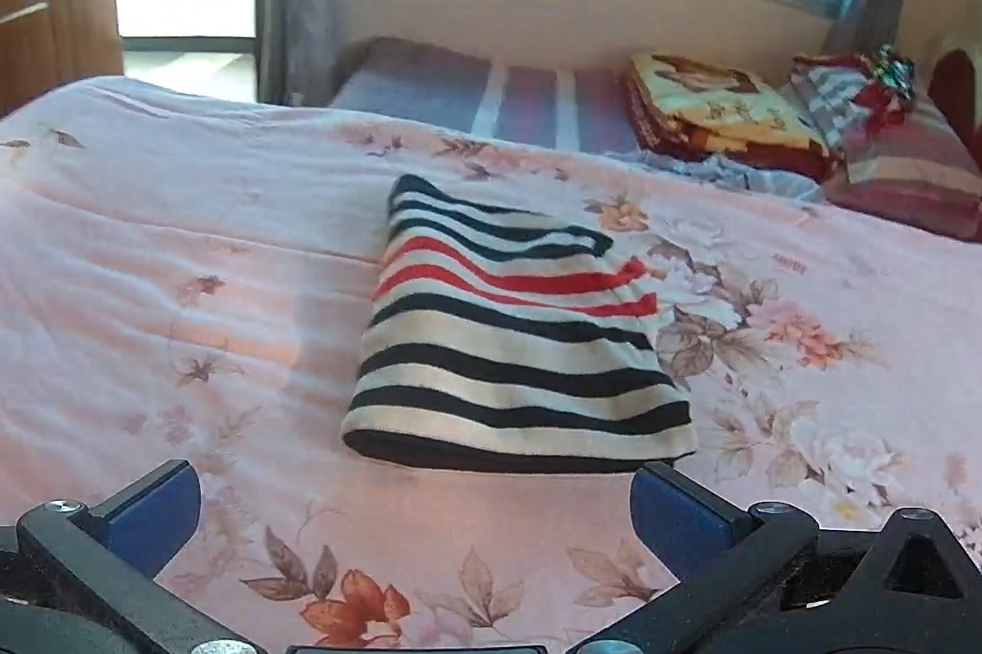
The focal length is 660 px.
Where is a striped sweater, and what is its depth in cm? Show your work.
Pixel: (507, 349)
Edges: (374, 312), (663, 372)
Apparent size = sqrt((663 - 374)^2 + (372 - 312)^2) = 295 px
Physical size: about 20.4 cm
Depth = focal length * physical size / apparent size = 660 * 20.4 / 295 = 45.6 cm
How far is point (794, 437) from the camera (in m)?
0.441
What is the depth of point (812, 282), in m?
0.607
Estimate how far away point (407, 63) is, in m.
1.869
